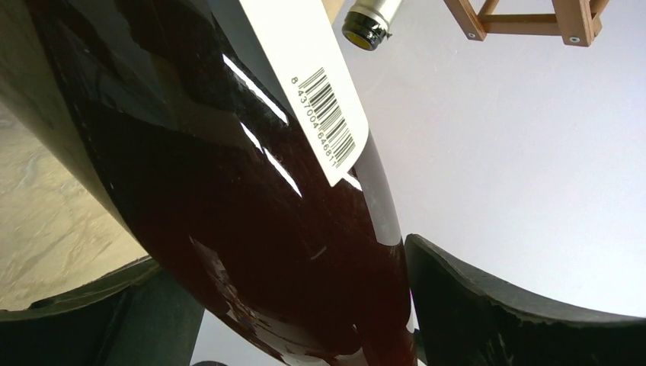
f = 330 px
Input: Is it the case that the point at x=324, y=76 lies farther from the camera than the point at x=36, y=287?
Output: no
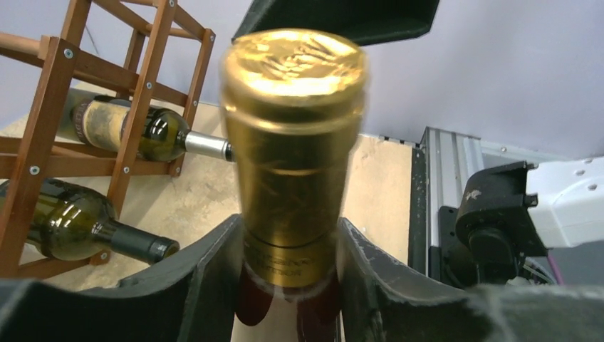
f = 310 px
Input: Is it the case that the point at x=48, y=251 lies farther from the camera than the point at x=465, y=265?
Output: no
